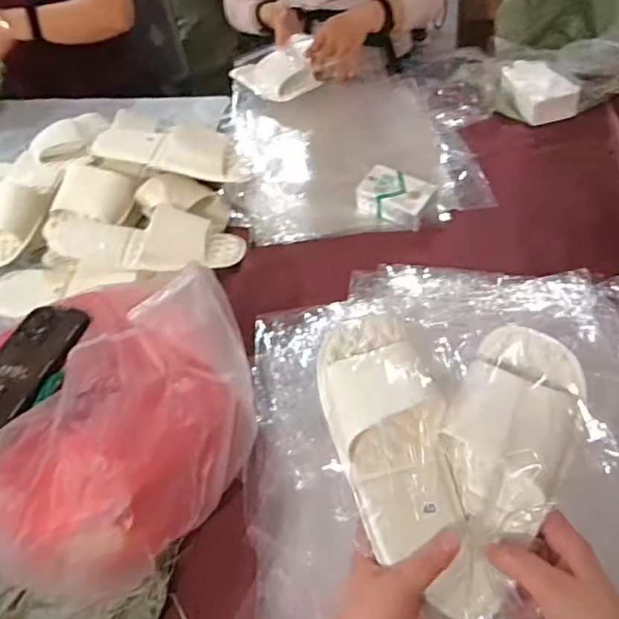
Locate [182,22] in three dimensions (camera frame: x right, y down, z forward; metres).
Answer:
(-0.491, -1.109, 2.086)

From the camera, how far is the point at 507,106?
106.2 cm

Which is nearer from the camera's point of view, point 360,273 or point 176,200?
point 360,273

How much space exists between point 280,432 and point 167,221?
390 mm

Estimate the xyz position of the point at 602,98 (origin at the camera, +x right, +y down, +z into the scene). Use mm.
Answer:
(561, -405, 1027)

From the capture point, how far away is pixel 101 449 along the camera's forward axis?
0.497 m

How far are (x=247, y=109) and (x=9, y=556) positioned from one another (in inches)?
32.12

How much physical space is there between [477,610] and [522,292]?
336mm

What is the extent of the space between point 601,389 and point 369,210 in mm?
452

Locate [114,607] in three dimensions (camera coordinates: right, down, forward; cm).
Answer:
(-18.3, 27.8, 53.9)

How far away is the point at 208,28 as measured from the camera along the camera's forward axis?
219.6 centimetres

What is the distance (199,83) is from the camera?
232.3cm

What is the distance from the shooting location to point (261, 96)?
1.050 meters

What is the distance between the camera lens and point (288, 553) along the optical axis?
529 millimetres

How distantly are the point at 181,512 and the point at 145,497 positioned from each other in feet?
0.151

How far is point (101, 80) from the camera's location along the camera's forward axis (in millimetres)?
1522

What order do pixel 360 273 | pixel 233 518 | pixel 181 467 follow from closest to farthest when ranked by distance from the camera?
pixel 181 467 < pixel 233 518 < pixel 360 273

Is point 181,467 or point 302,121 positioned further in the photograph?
point 302,121

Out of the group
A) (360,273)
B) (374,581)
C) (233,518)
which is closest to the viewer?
(374,581)

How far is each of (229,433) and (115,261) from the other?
36.2 cm

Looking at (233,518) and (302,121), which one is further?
(302,121)

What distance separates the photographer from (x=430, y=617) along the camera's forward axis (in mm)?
483

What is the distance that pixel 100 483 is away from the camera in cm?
50.2
